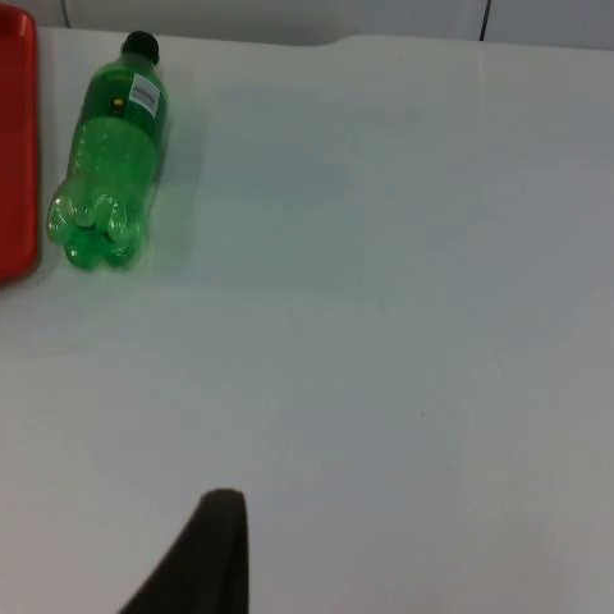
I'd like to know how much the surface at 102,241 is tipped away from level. Roughly 83°
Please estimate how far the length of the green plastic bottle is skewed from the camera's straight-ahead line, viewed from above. Roughly 3°
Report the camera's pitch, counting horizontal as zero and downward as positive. Roughly 49°
